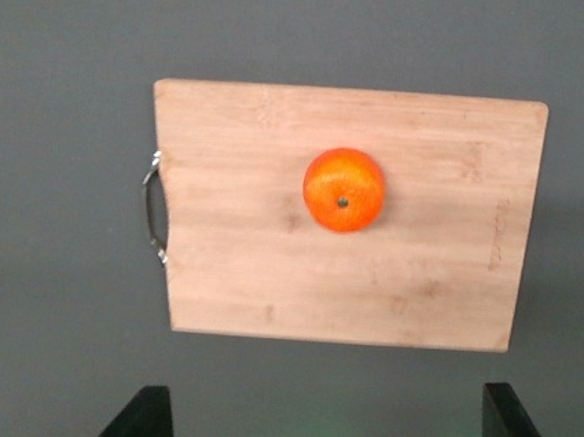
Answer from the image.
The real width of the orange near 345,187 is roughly 0.064 metres.
